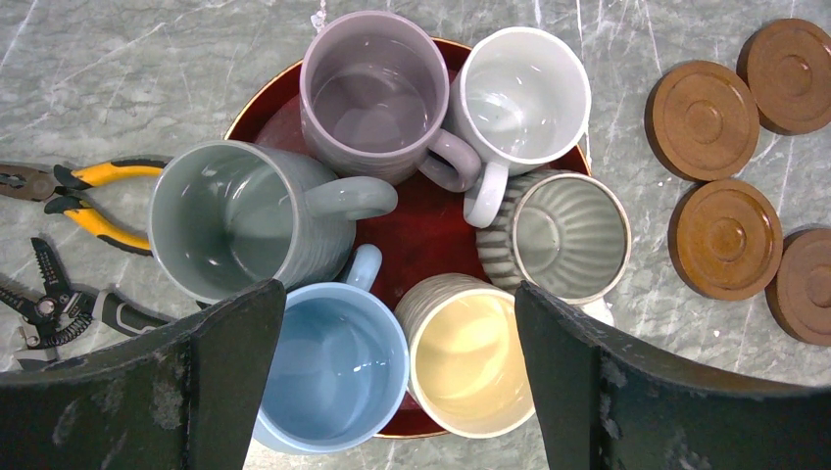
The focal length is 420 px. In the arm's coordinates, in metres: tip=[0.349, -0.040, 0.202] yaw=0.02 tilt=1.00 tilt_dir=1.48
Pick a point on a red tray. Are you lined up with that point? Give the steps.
Red tray: at (422, 235)
Where the gripper would land if it went straight down: (373, 283)
Gap right in the image ≈ 0.044 m
Gap up in the image ≈ 0.038 m
Image right, in the arm's axes = (cos(yaw), sin(yaw)) = (cos(0.02), sin(0.02)) = (1.000, 0.020)
Image up, in the arm's axes = (-sin(yaw), cos(yaw)) = (-0.020, 1.000)
Move = gap right × image right + gap up × image up = 0.044 × (1.000, 0.020) + 0.038 × (-0.020, 1.000) = (0.043, 0.039) m
Goal = tip + move = (0.349, -0.040) + (0.043, 0.039) = (0.392, -0.001) m
Length of the move = √(0.043² + 0.039²) = 0.058 m
Lined up (within 0.02 m)? 0.058 ≥ 0.02, so no
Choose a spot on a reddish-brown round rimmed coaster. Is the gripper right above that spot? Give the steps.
Reddish-brown round rimmed coaster: at (798, 293)
Where the gripper would land if it went straight down: (373, 283)
Gap right in the image ≈ 0.395 m
Gap up in the image ≈ -0.009 m
Image right, in the arm's axes = (cos(yaw), sin(yaw)) = (cos(0.02), sin(0.02)) = (1.000, 0.020)
Image up, in the arm's axes = (-sin(yaw), cos(yaw)) = (-0.020, 1.000)
Move = gap right × image right + gap up × image up = 0.395 × (1.000, 0.020) + (-0.009) × (-0.020, 1.000) = (0.395, -0.001) m
Goal = tip + move = (0.349, -0.040) + (0.395, -0.001) = (0.744, -0.041) m
Length of the move = √(0.395² + (-0.001)²) = 0.395 m
Lined up (within 0.02 m)? 0.395 ≥ 0.02, so no
